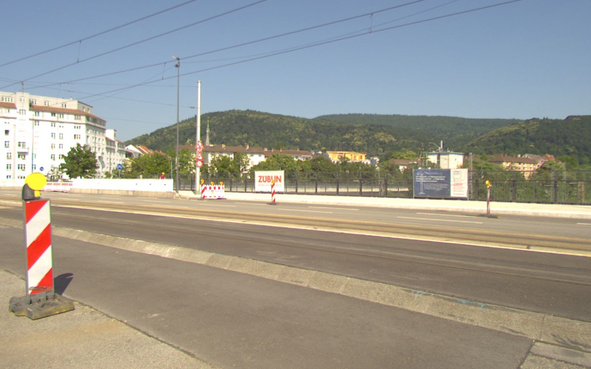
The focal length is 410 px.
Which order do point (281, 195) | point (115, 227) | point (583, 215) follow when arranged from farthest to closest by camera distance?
point (281, 195) → point (583, 215) → point (115, 227)

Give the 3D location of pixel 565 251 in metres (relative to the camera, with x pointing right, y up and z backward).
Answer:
(4.49, -1.08, -7.20)

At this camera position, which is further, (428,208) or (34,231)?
(428,208)

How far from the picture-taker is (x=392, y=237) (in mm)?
8727

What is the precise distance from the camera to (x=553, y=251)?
719 cm

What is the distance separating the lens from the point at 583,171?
74.3 ft

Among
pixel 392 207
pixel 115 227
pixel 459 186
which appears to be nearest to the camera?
pixel 115 227

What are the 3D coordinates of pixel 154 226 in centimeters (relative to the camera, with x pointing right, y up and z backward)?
(-361, -104, -1039)

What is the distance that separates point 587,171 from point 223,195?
75.0 ft

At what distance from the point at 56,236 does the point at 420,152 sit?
43.6 meters

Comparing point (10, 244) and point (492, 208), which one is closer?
point (10, 244)

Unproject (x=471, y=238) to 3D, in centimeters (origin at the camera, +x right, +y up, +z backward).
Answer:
(368, -108, -897)

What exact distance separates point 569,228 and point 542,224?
157 cm

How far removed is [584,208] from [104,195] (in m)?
35.9

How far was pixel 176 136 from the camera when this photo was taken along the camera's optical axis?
37.0 m

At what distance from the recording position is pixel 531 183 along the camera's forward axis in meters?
24.0

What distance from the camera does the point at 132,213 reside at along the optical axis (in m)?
14.2

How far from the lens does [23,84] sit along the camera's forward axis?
2429cm

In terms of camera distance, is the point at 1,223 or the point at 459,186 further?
the point at 459,186

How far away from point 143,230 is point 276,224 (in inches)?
134

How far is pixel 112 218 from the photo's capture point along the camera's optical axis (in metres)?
12.9

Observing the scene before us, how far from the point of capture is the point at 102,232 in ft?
30.4

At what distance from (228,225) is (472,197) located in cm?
1997
